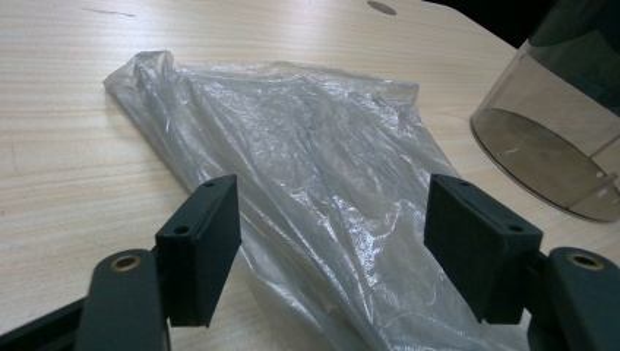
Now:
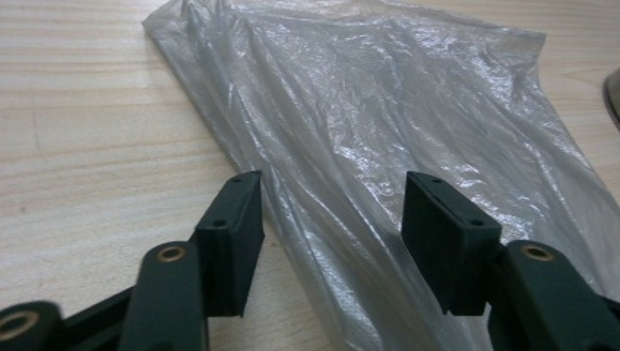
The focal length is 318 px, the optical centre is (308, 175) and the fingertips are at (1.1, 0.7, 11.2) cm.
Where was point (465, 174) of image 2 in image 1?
[361, 181]
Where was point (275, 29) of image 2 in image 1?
[211, 85]
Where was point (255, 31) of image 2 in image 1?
[194, 86]
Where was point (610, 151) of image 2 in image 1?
[475, 162]
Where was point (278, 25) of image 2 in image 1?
[214, 82]
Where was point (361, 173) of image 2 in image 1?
[283, 183]
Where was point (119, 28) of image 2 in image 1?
[84, 86]
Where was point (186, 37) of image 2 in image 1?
[137, 90]
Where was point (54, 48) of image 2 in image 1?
[30, 101]
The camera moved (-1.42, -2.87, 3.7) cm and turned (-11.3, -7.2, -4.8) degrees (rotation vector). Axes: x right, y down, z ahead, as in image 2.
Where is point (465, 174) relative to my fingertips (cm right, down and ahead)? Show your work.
Same point in image 1: (361, 181)
Lens distortion: small
Without the rotation = (361, 181) rotated by (11.3, 7.2, 4.8) degrees = (406, 123)
Disparity in x = 406 - 465 = -59 px
Pixels from centre = 406 - 308 = 98 px
Depth = (focal length * move right - pixels from centre * move ahead) / disparity = (318 * (-1.42) - 98 * 3.7) / (-59) = (-451.56 - 362.6) / (-59) = -814.16 / (-59) = 13.8 cm
Right of the camera = (x - centre x) * depth / focal length = (465 - 308) * 13.8 / 318 = 6.8 cm
Down from the camera = (y - centre y) * depth / focal length = (174 - 175) * 13.8 / 318 = 0.0 cm
Offset = (right, down, depth) - fingertips = (6.8, 0.0, 13.8) - (1.1, 0.7, 11.2) = (5.7, -0.7, 2.6) cm
Between the fingers? no
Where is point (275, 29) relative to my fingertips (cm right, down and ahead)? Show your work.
Same point in image 1: (211, 85)
Lens distortion: small
Without the rotation = (211, 85) rotated by (11.3, 7.2, 4.8) degrees = (258, 9)
Disparity in y = 9 - 29 = -20 px
Pixels from centre = 9 - 175 = -166 px
Depth = (focal length * move down - pixels from centre * move ahead) / disparity = (318 * (-2.87) - (-166) * 3.7) / (-20) = (-912.66 - (-614.2)) / (-20) = -298.46 / (-20) = 14.9 cm
Right of the camera = (x - centre x) * depth / focal length = (275 - 308) * 14.9 / 318 = -1.5 cm
Down from the camera = (y - centre y) * depth / focal length = (29 - 175) * 14.9 / 318 = -6.8 cm
Offset = (right, down, depth) - fingertips = (-1.5, -6.8, 14.9) - (1.1, 0.7, 11.2) = (-2.6, -7.5, 3.7) cm
Between the fingers? no
